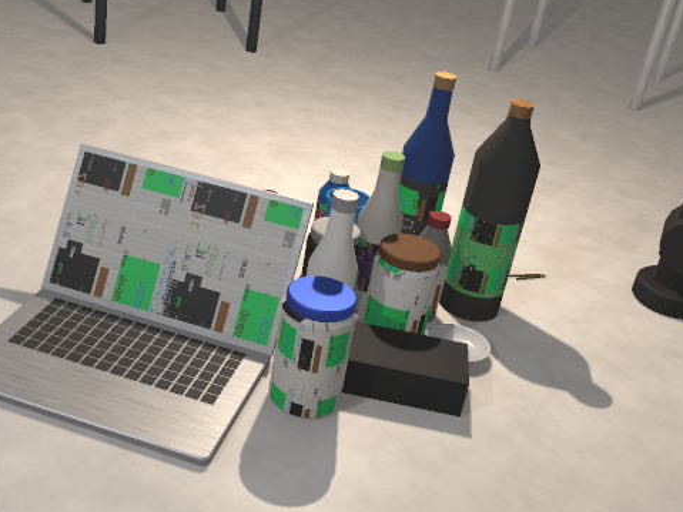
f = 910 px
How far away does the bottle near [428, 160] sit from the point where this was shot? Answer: approximately 1316 mm
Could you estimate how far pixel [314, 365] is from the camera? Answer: approximately 1007 mm
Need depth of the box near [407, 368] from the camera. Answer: approximately 1085 mm
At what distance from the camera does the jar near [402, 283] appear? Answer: approximately 1141 mm
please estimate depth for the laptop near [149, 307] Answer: approximately 1151 mm
